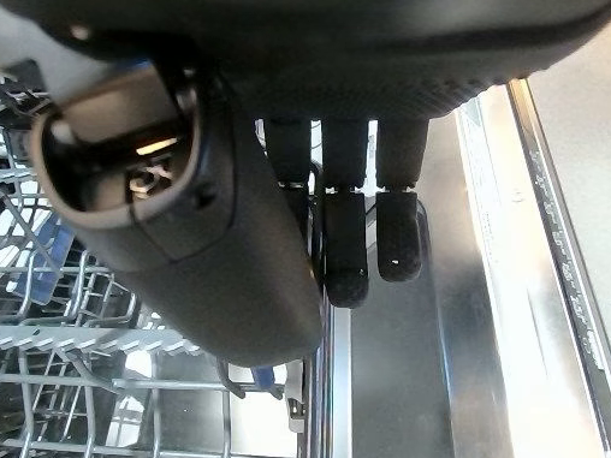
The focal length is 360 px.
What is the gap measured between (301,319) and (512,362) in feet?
0.411

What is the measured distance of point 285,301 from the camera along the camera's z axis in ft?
0.244

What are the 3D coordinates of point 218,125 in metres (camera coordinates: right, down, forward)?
(-0.012, -0.014, 0.052)

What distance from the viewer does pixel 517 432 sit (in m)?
0.144

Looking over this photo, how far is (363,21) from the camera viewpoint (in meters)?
0.048

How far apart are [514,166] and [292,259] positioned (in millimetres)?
178

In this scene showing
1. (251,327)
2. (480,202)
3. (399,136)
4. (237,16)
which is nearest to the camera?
(237,16)

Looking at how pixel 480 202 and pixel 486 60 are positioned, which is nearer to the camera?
pixel 486 60

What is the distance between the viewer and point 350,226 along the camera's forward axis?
0.414ft

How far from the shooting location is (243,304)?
68mm

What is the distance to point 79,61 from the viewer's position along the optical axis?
49mm

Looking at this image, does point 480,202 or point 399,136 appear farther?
point 480,202

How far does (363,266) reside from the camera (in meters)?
0.124

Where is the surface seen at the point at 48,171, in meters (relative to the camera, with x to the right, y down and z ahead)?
(-0.035, -0.008, 0.052)

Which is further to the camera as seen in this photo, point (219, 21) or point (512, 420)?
point (512, 420)

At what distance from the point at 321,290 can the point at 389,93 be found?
2.70 inches

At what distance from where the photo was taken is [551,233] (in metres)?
0.177

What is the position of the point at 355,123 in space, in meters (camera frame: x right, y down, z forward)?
(0.016, -0.032, 0.115)

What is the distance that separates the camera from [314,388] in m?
0.115

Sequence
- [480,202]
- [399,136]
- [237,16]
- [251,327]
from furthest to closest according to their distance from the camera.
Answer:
[480,202] → [399,136] → [251,327] → [237,16]

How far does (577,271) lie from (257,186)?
17.2 cm

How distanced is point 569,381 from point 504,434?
36mm
